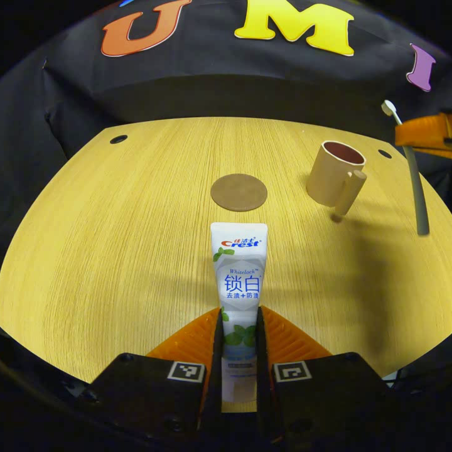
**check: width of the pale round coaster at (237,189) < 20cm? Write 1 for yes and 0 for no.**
1

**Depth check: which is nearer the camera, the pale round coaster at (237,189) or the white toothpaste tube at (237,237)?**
white toothpaste tube

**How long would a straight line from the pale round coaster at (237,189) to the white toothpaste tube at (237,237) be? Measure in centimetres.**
21.6

